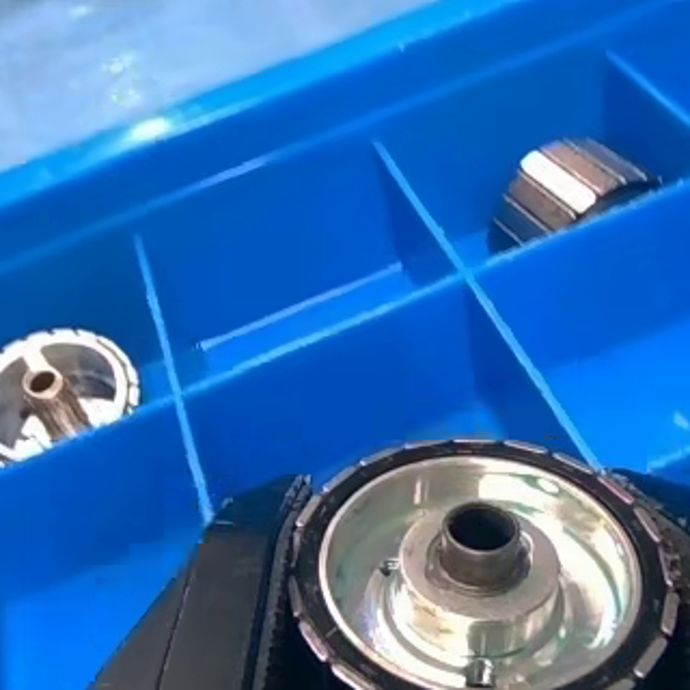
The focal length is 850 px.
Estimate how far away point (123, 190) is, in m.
0.16
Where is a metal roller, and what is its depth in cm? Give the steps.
Position in the image: (484, 598)
Endpoints: (305, 644), (665, 644)
Size in pixels = 665 - 305 = 360 px
True size ≈ 3.0 cm
Distance = focal length · true size / size in pixels = 850 · 3.0 / 360 = 7.1 cm
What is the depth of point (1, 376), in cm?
16.1
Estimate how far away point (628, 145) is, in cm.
18.3
